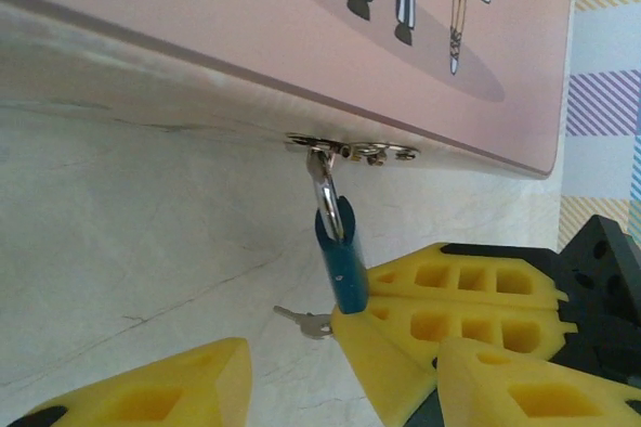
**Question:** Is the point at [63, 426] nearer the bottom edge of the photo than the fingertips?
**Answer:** Yes

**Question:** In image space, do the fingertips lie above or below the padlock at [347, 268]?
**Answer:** Below

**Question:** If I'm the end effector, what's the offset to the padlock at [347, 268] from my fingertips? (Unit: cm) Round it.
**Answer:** Right 0 centimeters, up 0 centimeters and forward 3 centimeters

